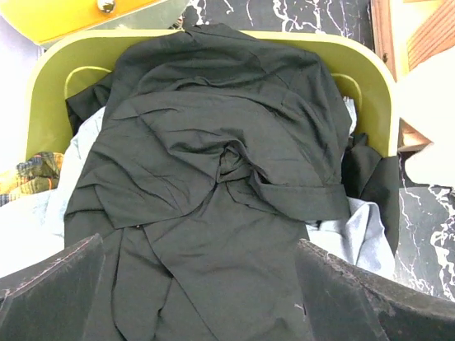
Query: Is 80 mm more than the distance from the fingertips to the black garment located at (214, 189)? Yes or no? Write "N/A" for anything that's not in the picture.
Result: no
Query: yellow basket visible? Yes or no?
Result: yes
